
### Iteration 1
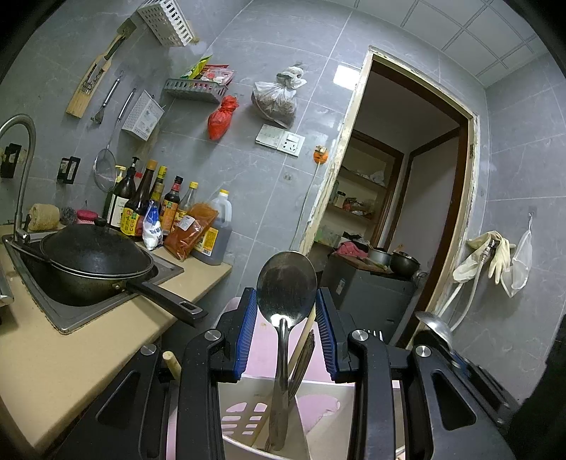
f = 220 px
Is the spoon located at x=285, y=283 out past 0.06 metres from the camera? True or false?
True.

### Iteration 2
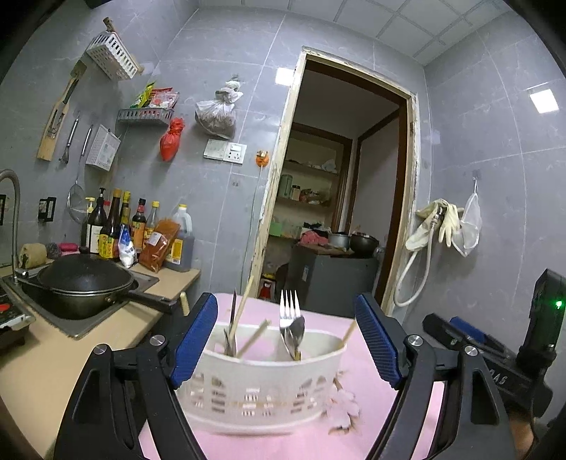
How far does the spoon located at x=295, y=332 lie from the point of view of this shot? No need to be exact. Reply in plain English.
Roughly 0.21 metres.
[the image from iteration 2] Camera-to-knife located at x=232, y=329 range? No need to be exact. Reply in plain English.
Estimated at 0.22 metres.
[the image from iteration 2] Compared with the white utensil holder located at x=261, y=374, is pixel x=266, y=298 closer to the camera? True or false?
False.
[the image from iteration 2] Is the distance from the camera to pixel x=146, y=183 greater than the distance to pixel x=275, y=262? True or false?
False.
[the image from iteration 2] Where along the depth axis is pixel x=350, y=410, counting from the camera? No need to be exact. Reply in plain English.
I'd say 0.24 metres.
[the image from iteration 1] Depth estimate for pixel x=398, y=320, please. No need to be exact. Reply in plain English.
Roughly 1.22 metres from the viewpoint.
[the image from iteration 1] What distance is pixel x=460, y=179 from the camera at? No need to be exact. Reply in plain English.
Roughly 0.85 metres.
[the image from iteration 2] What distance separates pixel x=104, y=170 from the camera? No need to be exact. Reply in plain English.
0.65 metres.
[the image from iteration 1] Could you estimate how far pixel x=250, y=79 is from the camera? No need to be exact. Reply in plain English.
The camera is 0.73 metres from pixel x=250, y=79.
